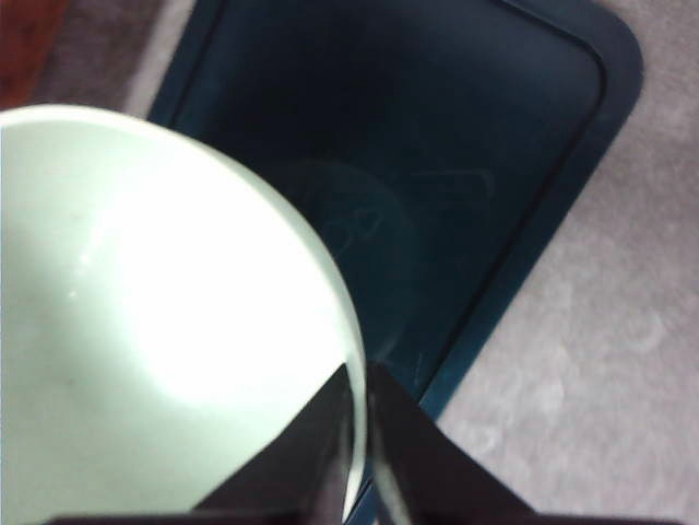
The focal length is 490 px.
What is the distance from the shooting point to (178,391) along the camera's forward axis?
163 mm

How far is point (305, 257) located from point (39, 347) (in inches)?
4.10

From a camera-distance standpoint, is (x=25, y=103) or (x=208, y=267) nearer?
(x=208, y=267)

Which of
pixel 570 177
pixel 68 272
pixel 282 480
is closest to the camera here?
pixel 282 480

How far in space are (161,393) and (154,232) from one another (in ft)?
0.18

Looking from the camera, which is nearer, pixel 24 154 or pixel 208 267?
pixel 24 154

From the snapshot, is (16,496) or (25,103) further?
(25,103)

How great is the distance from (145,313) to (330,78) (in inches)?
4.20

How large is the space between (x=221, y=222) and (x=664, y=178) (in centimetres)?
15.2

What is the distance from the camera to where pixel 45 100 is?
20.9 centimetres

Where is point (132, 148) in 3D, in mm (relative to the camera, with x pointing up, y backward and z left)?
(29, -129, 59)

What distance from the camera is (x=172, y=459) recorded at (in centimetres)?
15.6

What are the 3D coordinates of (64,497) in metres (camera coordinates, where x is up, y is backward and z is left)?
(-0.069, -0.145, 0.086)

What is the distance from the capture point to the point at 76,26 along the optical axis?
0.20 metres

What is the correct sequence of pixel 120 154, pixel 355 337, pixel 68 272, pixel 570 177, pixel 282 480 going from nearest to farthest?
pixel 282 480 → pixel 355 337 → pixel 120 154 → pixel 68 272 → pixel 570 177

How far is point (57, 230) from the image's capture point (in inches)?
5.69

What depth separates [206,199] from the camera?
141 millimetres

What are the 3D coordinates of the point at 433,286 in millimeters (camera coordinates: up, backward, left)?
(-10, -190, -29)

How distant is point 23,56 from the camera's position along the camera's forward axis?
0.655ft

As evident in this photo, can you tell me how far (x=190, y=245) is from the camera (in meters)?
0.15

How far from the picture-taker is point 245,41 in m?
0.19

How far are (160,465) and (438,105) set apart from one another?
0.502 feet

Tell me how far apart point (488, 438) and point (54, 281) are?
0.17 m
